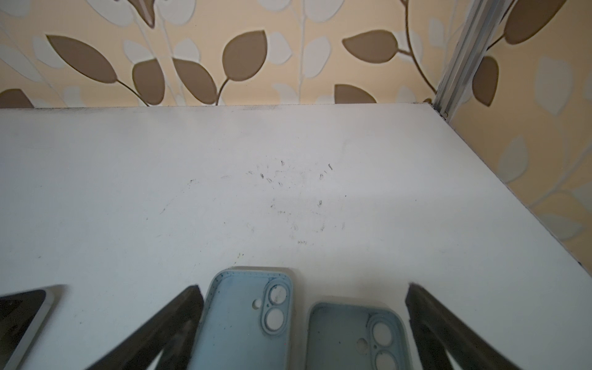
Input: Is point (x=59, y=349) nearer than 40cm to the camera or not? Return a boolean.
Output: true
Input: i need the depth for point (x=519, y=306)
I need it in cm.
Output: Roughly 17.2cm from the viewpoint.
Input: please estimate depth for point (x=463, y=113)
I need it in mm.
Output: Close to 393mm.
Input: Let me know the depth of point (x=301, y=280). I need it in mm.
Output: That's 191mm.
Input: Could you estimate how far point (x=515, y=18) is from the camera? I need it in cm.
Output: It's 29.9cm away.
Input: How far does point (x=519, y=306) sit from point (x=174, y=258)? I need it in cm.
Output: 31.4cm
